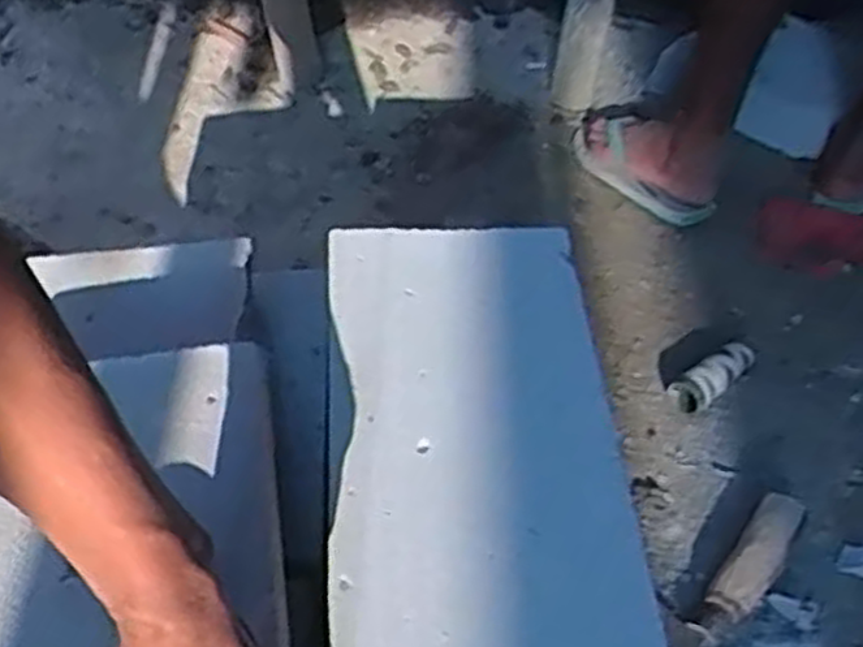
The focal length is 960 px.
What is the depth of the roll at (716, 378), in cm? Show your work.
Edge pixels: (677, 406), (751, 348)
Real size ≈ 10.6 cm
Size in the image = √((751 - 677)² + (406 - 348)²) = 94 px
Distance from the camera = focal length × real size / size in the image = 960 × 10.6 / 94 = 108.3 cm
